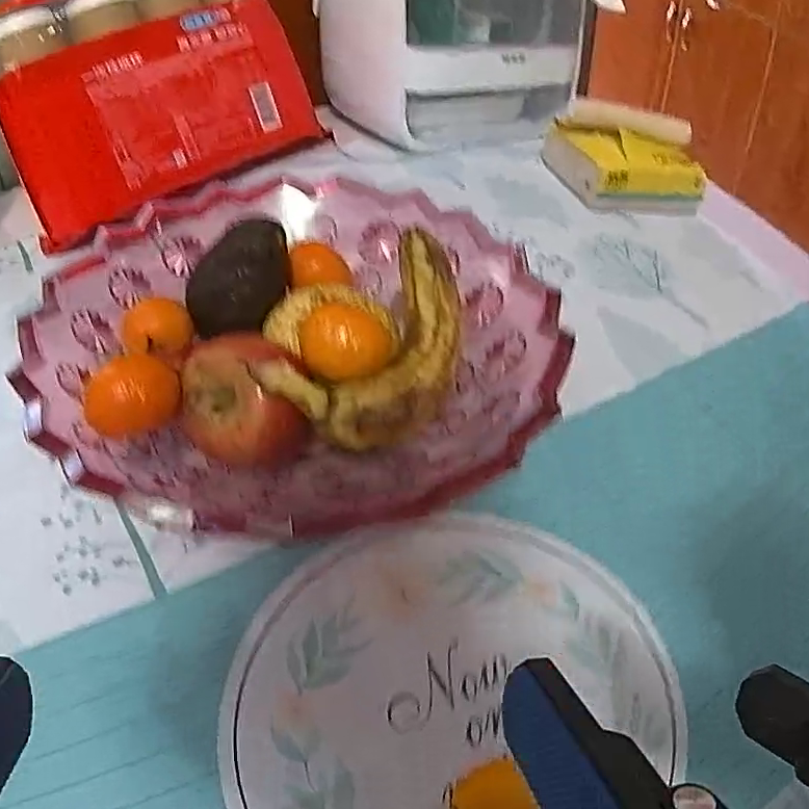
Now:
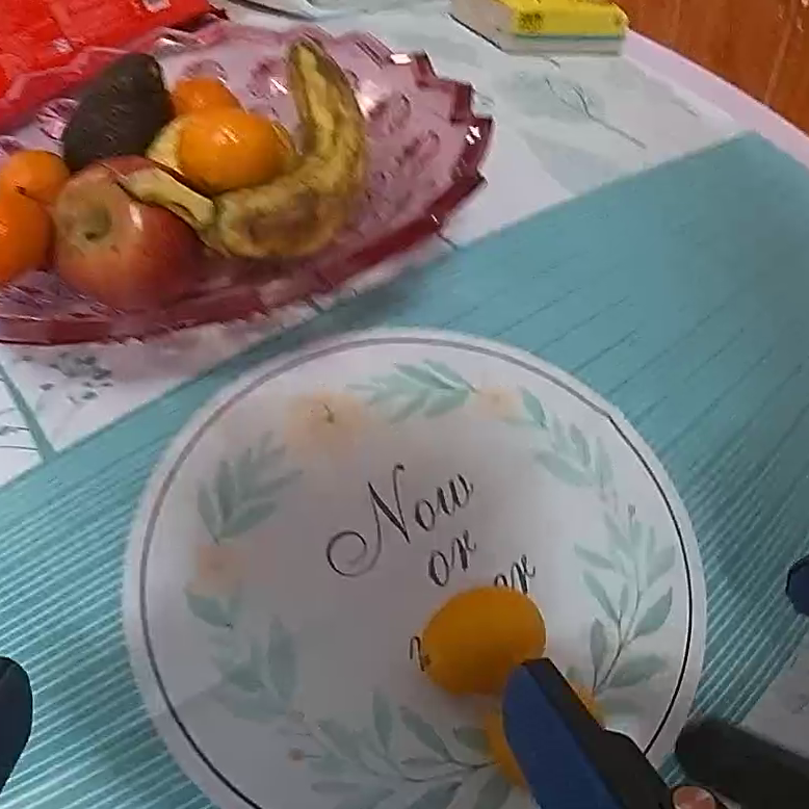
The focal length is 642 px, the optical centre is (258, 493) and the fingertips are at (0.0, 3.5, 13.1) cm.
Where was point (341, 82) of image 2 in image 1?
[446, 272]
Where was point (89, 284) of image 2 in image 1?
[212, 451]
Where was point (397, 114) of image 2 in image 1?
[491, 306]
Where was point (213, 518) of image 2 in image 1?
[299, 670]
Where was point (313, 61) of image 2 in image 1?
[423, 250]
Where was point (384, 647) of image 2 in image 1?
[423, 791]
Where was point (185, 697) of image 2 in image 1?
out of view
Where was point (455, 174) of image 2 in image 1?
[537, 399]
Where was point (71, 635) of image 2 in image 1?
[169, 751]
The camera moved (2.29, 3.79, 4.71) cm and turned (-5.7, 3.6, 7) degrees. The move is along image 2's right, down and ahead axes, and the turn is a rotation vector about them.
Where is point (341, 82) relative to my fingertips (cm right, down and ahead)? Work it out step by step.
Same point in image 1: (446, 272)
Lens distortion: too large to triangulate
Estimated depth ≈ 25.1 cm
Right of the camera ≈ 3.8 cm
Down from the camera ≈ -19.0 cm
From the fingertips = (right, down, depth) - fingertips = (3.8, -19.0, 25.1) - (0.0, 3.5, 13.1) = (3.8, -22.5, 12.0) cm
Between the fingers? no
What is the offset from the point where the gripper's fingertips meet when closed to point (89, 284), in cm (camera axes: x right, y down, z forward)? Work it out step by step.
Same point in image 1: (212, 451)
Lens distortion: too large to triangulate
Estimated depth ≈ 23.5 cm
Right of the camera ≈ -6.6 cm
Down from the camera ≈ -8.2 cm
From the fingertips = (right, down, depth) - fingertips = (-6.6, -8.2, 23.5) - (0.0, 3.5, 13.1) = (-6.6, -11.7, 10.4) cm
Between the fingers? no
